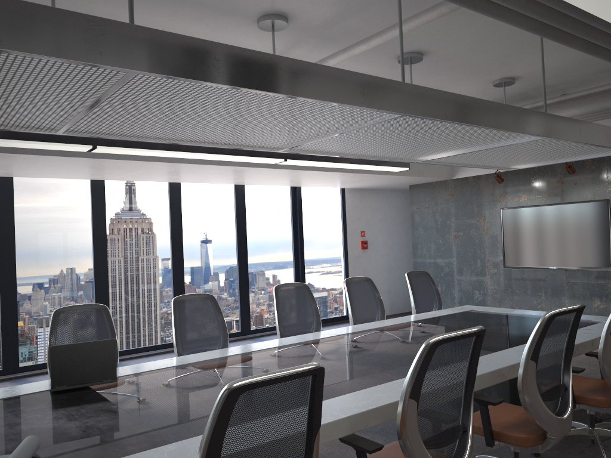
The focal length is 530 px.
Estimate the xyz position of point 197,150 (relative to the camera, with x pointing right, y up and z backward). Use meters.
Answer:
(-1.05, 0.76, -5.12)

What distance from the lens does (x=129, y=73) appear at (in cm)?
217

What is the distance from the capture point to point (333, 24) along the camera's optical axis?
4.38 metres

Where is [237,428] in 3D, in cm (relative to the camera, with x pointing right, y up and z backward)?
(-23, -66, -175)

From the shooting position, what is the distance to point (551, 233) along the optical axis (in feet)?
25.2

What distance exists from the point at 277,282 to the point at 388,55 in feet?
16.4

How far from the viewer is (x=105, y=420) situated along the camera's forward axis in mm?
2568

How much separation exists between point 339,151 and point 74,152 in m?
2.83

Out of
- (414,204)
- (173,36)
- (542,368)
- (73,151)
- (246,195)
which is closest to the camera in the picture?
(173,36)

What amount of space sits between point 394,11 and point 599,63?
2921 mm

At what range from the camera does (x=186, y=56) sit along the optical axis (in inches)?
90.2

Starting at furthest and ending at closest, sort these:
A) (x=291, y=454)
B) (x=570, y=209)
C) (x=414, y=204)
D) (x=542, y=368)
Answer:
(x=414, y=204) → (x=570, y=209) → (x=542, y=368) → (x=291, y=454)

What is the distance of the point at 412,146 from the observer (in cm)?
437

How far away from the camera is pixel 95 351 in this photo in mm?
3183

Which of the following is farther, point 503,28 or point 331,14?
point 503,28

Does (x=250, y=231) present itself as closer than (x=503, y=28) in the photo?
No

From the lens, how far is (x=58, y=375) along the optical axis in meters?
3.11

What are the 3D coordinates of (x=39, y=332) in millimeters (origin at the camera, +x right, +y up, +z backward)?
(-3486, -1358, -6939)

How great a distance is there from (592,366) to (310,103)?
506cm

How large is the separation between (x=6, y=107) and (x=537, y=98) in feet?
21.3

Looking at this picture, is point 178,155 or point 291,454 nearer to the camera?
point 291,454

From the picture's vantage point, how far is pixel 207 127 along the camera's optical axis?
3341 mm

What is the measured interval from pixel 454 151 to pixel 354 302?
1.82 m
